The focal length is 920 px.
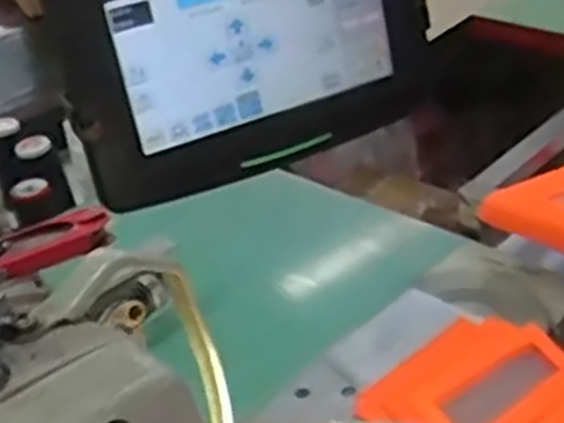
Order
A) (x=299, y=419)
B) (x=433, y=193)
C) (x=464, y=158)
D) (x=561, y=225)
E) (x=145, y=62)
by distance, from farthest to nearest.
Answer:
(x=464, y=158) > (x=433, y=193) > (x=561, y=225) > (x=299, y=419) > (x=145, y=62)

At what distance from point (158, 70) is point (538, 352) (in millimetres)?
282

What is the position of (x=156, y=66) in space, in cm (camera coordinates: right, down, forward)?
(-6.3, -7.3, 46.5)

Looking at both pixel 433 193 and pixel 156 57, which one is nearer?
pixel 156 57

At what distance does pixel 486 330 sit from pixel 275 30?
23.2 cm

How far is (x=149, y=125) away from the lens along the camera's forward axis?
0.471 metres

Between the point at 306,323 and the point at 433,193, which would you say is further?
the point at 433,193

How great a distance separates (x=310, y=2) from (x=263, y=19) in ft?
0.092

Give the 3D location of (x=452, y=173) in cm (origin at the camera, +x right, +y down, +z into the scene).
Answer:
(29.3, -6.5, 157.2)

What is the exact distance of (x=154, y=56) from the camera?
1.517 feet

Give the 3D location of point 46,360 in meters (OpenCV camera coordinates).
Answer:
(-0.058, 0.037, 0.234)

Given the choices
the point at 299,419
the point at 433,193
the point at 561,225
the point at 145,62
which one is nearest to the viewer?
the point at 145,62

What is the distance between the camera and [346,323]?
804mm

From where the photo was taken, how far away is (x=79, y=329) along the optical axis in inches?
9.64

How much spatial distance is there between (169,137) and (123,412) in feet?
0.887

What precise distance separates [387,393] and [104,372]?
34.3 cm

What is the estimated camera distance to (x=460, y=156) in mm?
1543

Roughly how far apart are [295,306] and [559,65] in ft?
2.536

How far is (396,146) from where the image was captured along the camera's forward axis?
1.387m

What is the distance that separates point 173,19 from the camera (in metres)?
0.462

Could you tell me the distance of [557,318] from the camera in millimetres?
811

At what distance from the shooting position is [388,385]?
0.556m
